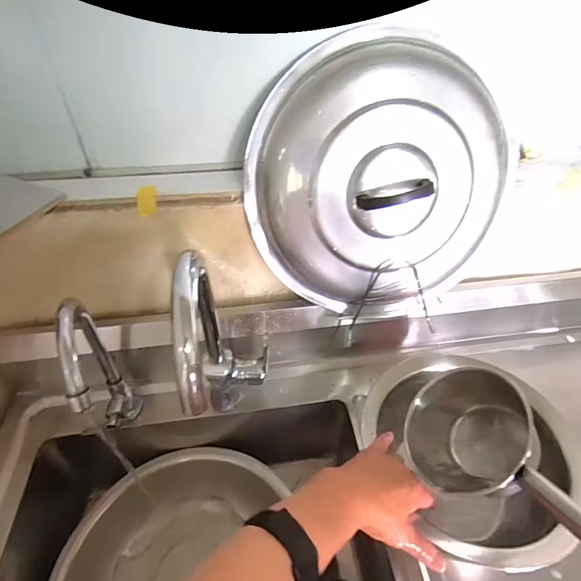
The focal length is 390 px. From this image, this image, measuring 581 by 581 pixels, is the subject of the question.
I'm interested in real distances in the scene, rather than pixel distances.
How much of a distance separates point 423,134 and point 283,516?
457 mm

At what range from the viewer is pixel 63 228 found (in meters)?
0.519

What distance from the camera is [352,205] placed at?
20.20 inches

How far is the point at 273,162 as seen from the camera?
0.518 metres

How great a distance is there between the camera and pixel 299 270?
565 millimetres

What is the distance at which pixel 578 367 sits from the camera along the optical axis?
755 mm

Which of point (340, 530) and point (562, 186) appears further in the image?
point (562, 186)

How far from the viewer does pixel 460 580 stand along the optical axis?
476mm

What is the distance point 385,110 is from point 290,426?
61.0 centimetres

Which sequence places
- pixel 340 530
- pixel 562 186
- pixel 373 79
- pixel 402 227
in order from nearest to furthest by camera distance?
pixel 340 530
pixel 373 79
pixel 402 227
pixel 562 186

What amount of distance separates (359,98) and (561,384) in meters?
0.685

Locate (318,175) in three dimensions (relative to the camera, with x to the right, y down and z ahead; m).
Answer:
(0.037, -0.152, 0.510)

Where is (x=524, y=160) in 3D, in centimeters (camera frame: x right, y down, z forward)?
(35.8, -19.8, 59.1)

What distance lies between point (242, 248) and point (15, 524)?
50.5 cm

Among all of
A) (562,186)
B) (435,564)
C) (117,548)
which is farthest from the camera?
(117,548)

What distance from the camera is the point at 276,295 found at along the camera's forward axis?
66.0cm

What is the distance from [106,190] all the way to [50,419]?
0.377 metres

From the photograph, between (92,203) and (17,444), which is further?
(17,444)

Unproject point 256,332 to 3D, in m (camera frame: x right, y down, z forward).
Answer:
(-0.057, 0.070, 0.647)

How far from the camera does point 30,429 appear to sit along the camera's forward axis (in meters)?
0.634

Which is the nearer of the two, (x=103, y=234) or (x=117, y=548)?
(x=103, y=234)

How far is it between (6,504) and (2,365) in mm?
207

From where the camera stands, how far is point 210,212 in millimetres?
541
